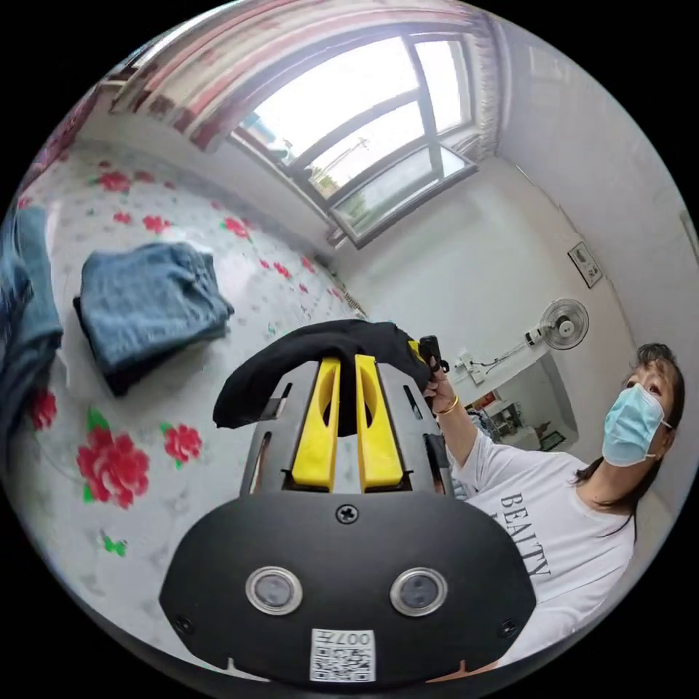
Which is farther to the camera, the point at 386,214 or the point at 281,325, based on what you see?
the point at 386,214

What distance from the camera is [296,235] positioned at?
1.64 metres

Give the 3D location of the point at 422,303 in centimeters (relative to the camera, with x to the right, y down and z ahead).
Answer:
(68.0, -49.6, 186.2)

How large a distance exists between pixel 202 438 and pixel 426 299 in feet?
6.41

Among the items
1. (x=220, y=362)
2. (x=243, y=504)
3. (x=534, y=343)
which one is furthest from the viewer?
(x=534, y=343)

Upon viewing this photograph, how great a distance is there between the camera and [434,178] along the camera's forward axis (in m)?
1.49

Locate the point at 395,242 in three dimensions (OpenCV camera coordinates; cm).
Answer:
(45.0, -115.8, 189.2)

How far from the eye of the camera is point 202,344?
0.47m

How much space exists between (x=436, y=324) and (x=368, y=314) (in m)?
0.69

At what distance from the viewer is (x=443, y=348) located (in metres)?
1.81

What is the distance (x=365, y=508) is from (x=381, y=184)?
2357 mm

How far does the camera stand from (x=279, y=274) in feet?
3.64

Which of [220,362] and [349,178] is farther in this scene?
[349,178]

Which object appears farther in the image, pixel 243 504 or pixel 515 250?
pixel 515 250

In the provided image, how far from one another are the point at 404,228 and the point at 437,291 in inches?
29.83

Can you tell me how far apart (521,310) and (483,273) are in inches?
19.86

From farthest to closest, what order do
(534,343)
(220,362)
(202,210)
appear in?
(534,343) > (202,210) > (220,362)

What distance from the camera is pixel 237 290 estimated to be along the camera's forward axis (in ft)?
2.38

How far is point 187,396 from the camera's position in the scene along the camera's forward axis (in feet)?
1.22

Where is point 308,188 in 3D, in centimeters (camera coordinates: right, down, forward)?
(-39.2, -149.8, 145.6)

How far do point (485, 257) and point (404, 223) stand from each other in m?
0.88

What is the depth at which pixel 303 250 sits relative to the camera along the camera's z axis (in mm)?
1762

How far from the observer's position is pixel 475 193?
4.897ft
